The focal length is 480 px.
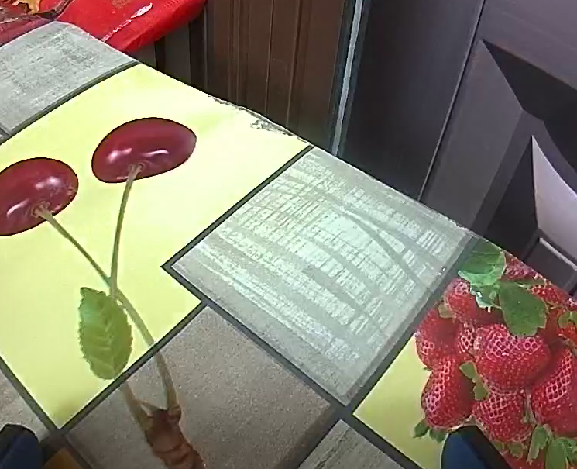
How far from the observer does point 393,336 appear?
127mm

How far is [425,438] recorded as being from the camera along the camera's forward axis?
0.359ft

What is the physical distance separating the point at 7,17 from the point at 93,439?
285 mm

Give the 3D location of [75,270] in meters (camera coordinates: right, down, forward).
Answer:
(-0.063, 0.010, 0.133)

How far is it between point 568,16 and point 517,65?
0.063 metres

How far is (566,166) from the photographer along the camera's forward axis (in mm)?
347

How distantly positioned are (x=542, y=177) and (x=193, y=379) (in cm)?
36.4

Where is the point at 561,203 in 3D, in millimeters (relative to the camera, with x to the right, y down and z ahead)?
(237, -33, 368)

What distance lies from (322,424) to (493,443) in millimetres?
46

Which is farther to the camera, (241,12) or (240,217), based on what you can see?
(241,12)

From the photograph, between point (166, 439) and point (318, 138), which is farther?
point (318, 138)

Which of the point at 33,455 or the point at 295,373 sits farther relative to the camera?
the point at 295,373

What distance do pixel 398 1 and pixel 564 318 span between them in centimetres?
31.8

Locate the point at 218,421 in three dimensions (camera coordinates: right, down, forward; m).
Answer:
(-0.017, 0.045, 0.109)

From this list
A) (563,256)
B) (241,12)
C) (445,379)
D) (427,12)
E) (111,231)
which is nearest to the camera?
(445,379)

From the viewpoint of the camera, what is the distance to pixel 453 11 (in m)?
0.338

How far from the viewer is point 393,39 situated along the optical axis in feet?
1.270

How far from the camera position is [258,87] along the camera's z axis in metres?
0.361

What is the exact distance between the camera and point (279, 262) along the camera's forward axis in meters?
0.140

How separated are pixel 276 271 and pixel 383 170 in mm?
372

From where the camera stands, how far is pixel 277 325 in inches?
5.01

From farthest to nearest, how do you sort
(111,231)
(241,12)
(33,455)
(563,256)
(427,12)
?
(563,256) → (427,12) → (241,12) → (111,231) → (33,455)

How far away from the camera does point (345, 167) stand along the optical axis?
16.7cm
